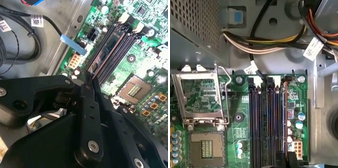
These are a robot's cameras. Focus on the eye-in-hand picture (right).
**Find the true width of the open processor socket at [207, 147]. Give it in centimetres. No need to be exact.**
4 centimeters

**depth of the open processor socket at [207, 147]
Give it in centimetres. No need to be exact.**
21 centimeters

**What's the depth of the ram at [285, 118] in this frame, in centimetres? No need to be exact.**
20 centimeters

